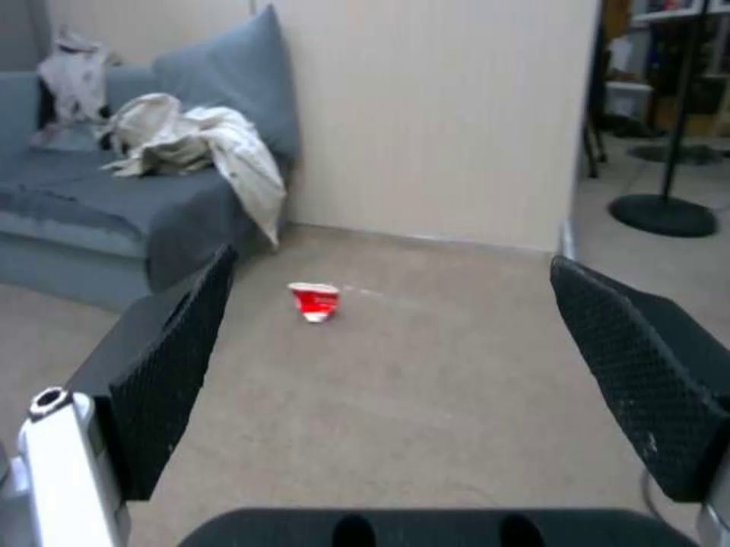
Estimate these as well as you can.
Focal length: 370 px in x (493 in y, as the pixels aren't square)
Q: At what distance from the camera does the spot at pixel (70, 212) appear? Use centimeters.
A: 111
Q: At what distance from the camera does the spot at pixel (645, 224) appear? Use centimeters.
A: 156
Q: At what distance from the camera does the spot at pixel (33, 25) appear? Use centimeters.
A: 186
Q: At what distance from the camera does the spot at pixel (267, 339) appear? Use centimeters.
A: 106
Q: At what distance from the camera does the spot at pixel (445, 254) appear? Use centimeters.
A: 144
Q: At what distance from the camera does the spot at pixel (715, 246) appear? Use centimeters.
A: 145
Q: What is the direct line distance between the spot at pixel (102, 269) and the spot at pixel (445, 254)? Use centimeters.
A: 117
